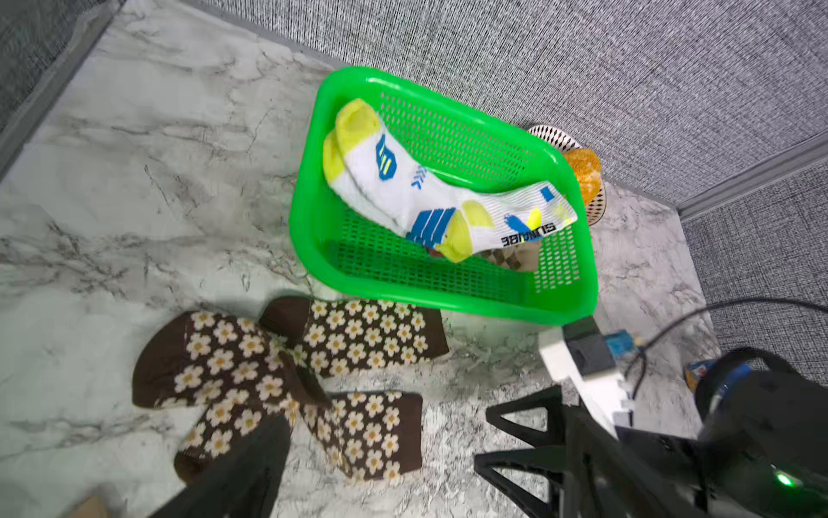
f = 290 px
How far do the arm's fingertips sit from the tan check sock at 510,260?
37.4 centimeters
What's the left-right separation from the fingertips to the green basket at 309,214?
10.2 centimeters to the left
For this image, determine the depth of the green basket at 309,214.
26.0 centimeters
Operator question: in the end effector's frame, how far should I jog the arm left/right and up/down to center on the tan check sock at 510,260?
13.4 centimeters to the right / 10.6 centimeters down
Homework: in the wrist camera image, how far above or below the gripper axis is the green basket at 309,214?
0.8 centimeters up
